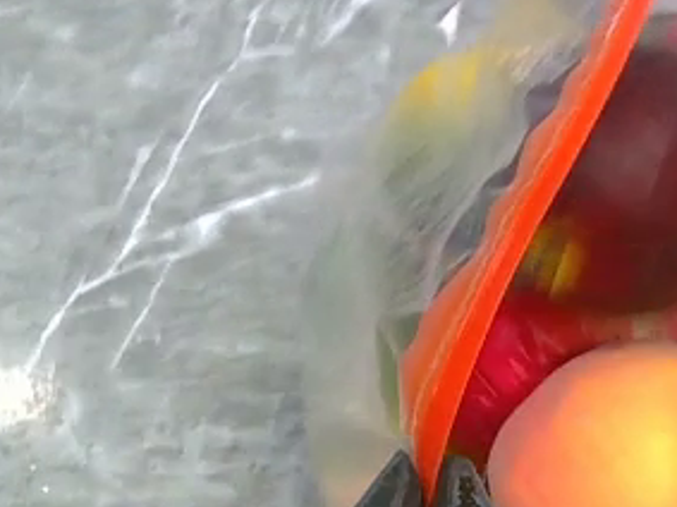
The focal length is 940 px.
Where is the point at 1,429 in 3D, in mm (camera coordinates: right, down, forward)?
(-140, 74, 407)

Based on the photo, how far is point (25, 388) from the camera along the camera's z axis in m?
0.41

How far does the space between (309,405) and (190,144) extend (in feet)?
0.45

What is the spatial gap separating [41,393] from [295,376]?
0.11 metres

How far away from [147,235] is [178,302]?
34 mm

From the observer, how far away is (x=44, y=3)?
47.1 cm

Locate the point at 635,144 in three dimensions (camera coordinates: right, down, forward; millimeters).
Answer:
(58, -21, 180)

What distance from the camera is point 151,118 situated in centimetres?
47.0

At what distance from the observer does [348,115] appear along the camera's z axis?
50.3cm

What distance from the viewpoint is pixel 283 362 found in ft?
1.48

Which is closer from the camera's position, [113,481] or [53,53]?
[113,481]

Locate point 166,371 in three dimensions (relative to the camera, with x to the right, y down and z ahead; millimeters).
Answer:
(-77, 54, 435)

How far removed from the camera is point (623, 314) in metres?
0.19

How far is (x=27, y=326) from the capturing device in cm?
42.3

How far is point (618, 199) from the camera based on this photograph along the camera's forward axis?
0.18 metres

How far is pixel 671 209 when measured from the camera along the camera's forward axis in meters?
0.18

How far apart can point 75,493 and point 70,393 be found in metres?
0.04

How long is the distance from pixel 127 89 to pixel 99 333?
119 mm

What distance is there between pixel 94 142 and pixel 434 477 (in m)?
0.36

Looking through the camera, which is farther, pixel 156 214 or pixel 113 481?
pixel 156 214
